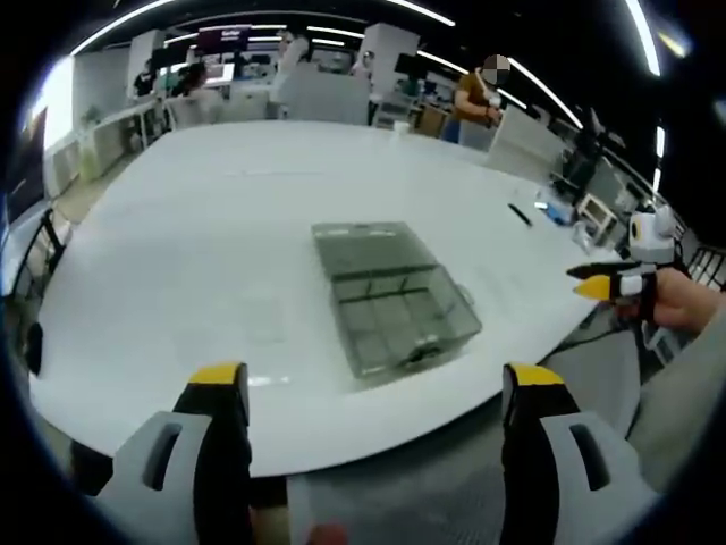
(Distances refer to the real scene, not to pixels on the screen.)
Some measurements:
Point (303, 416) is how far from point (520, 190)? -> Approximately 119.5 cm
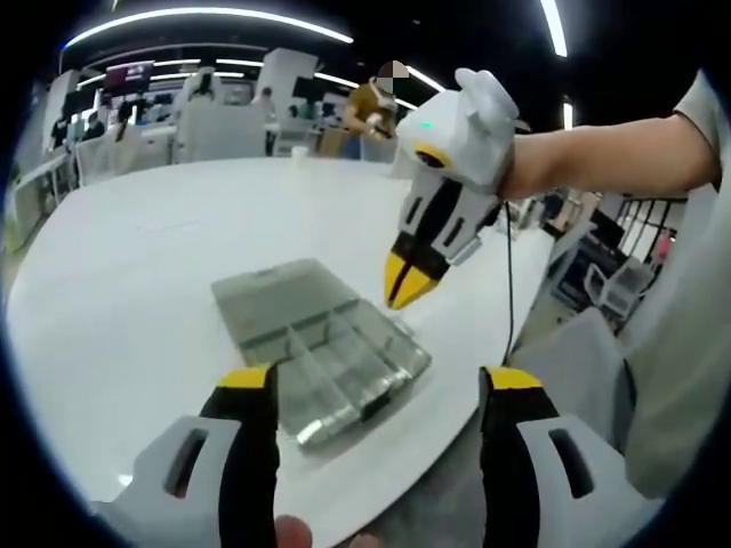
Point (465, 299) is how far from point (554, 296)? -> Approximately 287.1 cm
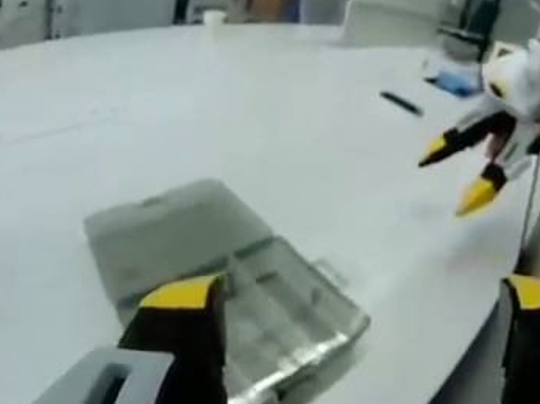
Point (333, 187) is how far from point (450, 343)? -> Approximately 25.1 cm
